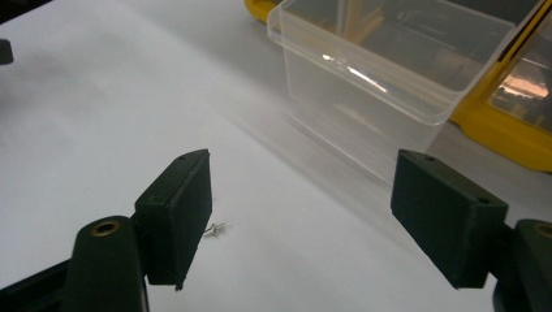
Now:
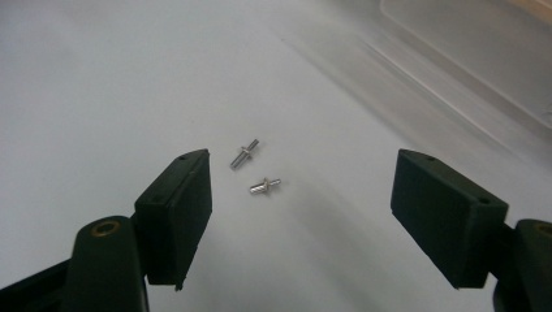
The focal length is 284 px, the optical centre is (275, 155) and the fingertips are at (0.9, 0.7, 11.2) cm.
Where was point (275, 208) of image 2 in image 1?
[222, 247]
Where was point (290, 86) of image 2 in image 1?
[233, 153]
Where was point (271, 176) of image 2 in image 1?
[218, 221]
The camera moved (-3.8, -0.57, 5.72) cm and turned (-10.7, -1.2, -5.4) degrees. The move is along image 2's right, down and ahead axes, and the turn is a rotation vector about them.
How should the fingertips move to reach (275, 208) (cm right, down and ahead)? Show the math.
Same point in image 1: (222, 247)
Lens distortion: small
Without the rotation = (222, 247) rotated by (10.7, 1.2, 5.4) degrees = (224, 186)
Disparity in x = 224 - 275 = -51 px
Pixels from centre = 224 - 275 = -51 px
Depth = (focal length * move right - pixels from centre * move ahead) / disparity = (284 * (-3.8) - (-51) * 5.72) / (-51) = (-1079.2 - (-291.72)) / (-51) = -787.48 / (-51) = 15.4 cm
Right of the camera = (x - centre x) * depth / focal length = (275 - 275) * 15.4 / 284 = 0.0 cm
Down from the camera = (y - centre y) * depth / focal length = (208 - 155) * 15.4 / 284 = 2.9 cm
Offset = (right, down, depth) - fingertips = (0.0, 2.9, 15.4) - (0.9, 0.7, 11.2) = (-0.9, 2.2, 4.2) cm
Between the fingers? no
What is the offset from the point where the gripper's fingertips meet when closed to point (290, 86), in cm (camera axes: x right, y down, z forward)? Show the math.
Same point in image 1: (233, 153)
Lens distortion: small
Without the rotation = (233, 153) rotated by (10.7, 1.2, 5.4) degrees = (241, 96)
Disparity in x = 241 - 290 = -49 px
Pixels from centre = 241 - 275 = -34 px
Depth = (focal length * move right - pixels from centre * move ahead) / disparity = (284 * (-3.8) - (-34) * 5.72) / (-49) = (-1079.2 - (-194.48)) / (-49) = -884.72 / (-49) = 18.1 cm
Right of the camera = (x - centre x) * depth / focal length = (290 - 275) * 18.1 / 284 = 1.0 cm
Down from the camera = (y - centre y) * depth / focal length = (86 - 155) * 18.1 / 284 = -4.4 cm
Offset = (right, down, depth) - fingertips = (1.0, -4.4, 18.1) - (0.9, 0.7, 11.2) = (0.1, -5.1, 6.9) cm
Between the fingers? no
